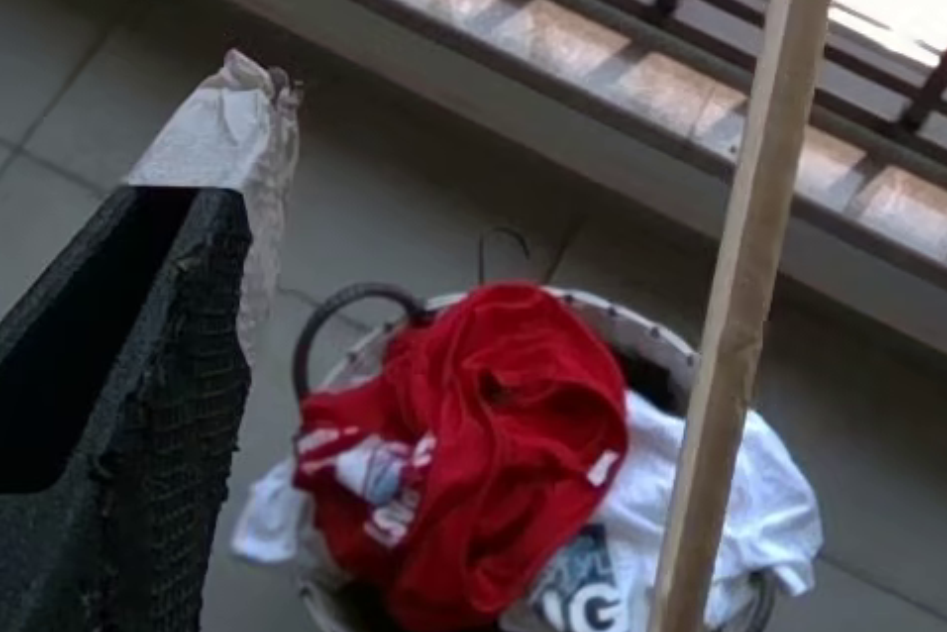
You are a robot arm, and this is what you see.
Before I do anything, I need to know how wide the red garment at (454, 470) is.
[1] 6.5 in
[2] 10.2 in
[2] 10.2 in
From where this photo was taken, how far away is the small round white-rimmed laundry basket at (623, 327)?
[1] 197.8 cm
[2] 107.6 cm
[2] 107.6 cm
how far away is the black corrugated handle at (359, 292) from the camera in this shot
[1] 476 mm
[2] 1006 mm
[2] 1006 mm
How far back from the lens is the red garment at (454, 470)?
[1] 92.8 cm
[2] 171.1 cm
[1] 92.8 cm
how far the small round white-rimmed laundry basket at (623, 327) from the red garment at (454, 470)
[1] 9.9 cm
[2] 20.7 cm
[2] 20.7 cm
